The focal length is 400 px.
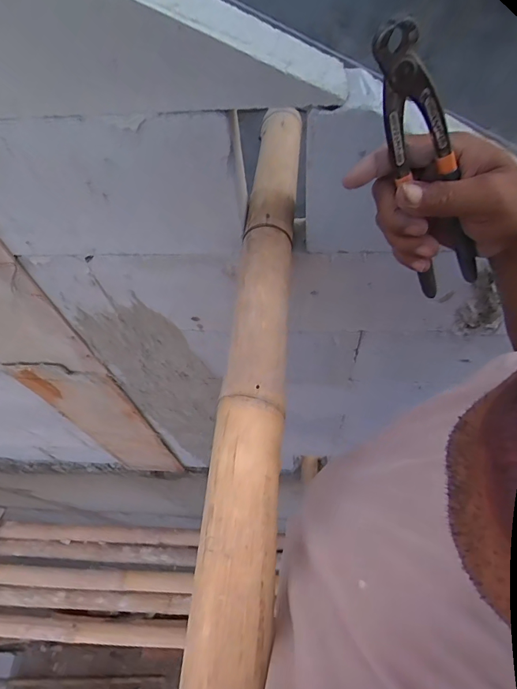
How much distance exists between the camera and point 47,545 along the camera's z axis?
4.804 ft

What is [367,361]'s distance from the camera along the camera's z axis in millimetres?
834

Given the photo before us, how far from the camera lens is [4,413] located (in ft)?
4.08

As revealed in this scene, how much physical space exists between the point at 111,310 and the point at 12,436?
1.02 meters

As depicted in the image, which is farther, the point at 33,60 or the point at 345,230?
the point at 345,230

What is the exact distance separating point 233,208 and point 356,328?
335 mm

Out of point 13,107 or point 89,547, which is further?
point 89,547

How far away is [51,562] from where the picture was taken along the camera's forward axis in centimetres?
142.5

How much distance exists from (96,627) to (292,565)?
133.7 cm

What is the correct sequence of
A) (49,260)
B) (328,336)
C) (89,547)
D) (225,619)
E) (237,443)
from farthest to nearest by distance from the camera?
(89,547), (328,336), (49,260), (237,443), (225,619)

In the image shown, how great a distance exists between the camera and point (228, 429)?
0.37 m

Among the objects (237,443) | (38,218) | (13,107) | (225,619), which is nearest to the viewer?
(225,619)

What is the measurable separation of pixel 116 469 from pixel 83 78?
5.210 feet

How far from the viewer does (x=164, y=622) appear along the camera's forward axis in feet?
4.37

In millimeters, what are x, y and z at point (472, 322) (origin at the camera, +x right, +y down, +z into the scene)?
(369, -37, 695)

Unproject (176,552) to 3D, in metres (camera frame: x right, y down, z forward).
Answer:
(-0.291, 0.742, 1.436)

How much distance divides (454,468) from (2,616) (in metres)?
1.78

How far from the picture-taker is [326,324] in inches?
28.30

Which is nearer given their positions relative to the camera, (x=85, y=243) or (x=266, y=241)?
(x=266, y=241)

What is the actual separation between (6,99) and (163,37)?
0.602 feet

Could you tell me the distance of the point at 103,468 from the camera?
5.616ft

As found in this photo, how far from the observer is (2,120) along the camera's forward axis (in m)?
0.43

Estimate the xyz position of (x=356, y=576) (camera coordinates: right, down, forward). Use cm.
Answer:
(6.1, 14.4, 25.1)
